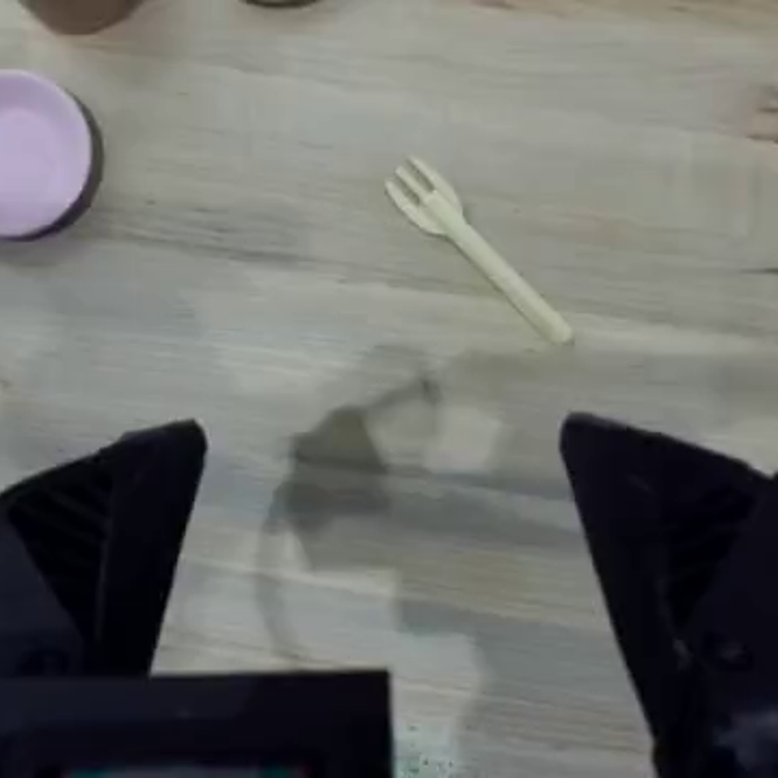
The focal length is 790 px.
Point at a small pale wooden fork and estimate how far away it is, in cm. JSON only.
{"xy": [476, 247], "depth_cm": 36.3}
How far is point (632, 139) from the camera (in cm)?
36.8
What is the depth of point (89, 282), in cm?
37.8
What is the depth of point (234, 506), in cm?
37.4
